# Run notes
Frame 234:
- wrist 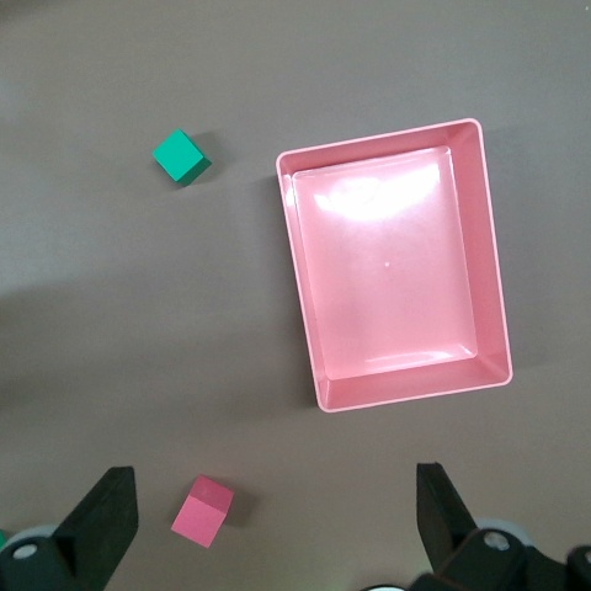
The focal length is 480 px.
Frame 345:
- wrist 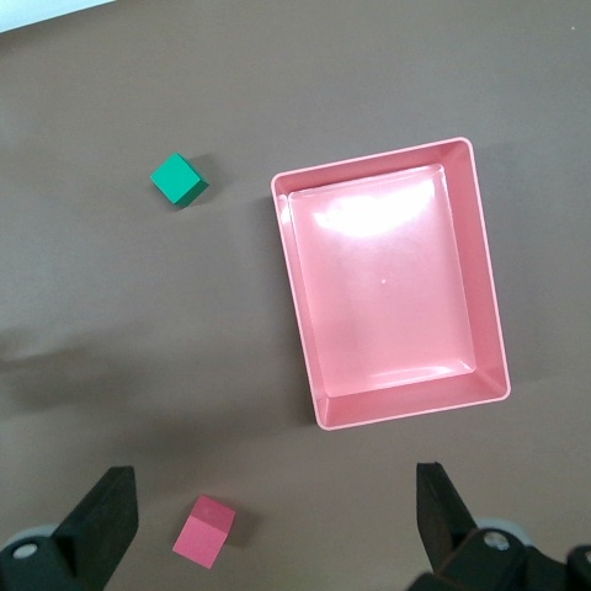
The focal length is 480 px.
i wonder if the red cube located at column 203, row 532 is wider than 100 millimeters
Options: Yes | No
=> No
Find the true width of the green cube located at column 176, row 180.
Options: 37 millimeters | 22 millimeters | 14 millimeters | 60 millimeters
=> 60 millimeters
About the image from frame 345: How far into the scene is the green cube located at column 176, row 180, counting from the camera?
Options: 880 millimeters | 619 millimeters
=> 619 millimeters
